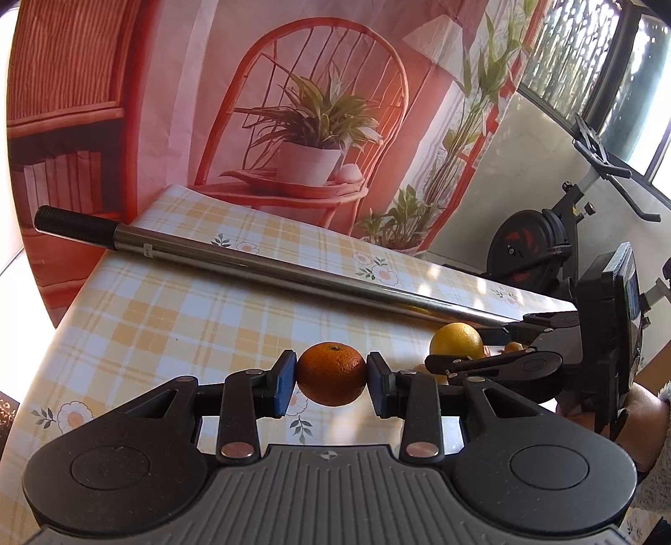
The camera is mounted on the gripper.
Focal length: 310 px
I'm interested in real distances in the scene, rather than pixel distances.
distance from the spot at pixel [306, 52] to the spot at pixel [461, 139] is roughly 0.587 metres
The estimated depth of the spot at pixel [164, 73] from the camera is 0.303 metres.
The z-distance from the camera to the spot at pixel [571, 452] is 0.047 metres.
From the lens, the spot at pixel [92, 193] is about 0.346 metres away.
Between the spot at pixel [306, 52] and the spot at pixel [461, 139], the one more in the foreground is the spot at pixel [306, 52].
Looking at the spot at pixel [489, 213] and the spot at pixel [518, 412], the one further back is the spot at pixel [489, 213].
The segment joining the spot at pixel [518, 412] and the spot at pixel [92, 193] has a length of 0.511 metres.
